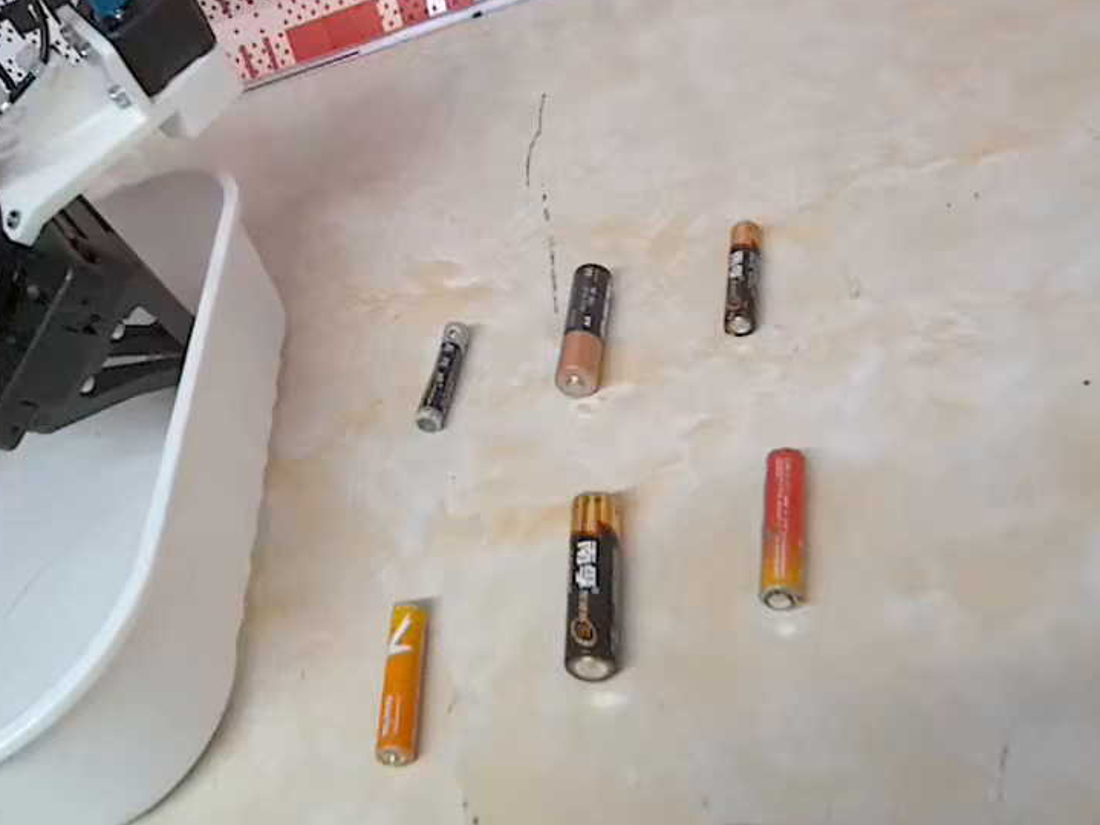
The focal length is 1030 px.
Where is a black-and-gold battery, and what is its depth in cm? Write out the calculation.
Position in the image: (591, 524)
Opposite edges: (593, 493), (593, 681)
Span in the image = 681 − 493 = 188 px
Physical span ≈ 5.0 cm
Distance from the camera = focal length × physical span ÷ span in the image = 1030 × 5.0 ÷ 188 = 27.4 cm
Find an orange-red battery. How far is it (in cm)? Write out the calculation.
Position in the image: (785, 498)
Opposite edges: (783, 449), (783, 609)
Span in the image = 609 − 449 = 160 px
Physical span ≈ 4.2 cm
Distance from the camera = focal length × physical span ÷ span in the image = 1030 × 4.2 ÷ 160 = 27.0 cm
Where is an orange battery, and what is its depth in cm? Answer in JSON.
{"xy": [398, 747], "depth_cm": 27.1}
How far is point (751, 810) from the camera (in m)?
0.23
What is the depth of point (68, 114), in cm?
34.6
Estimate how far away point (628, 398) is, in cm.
33.4
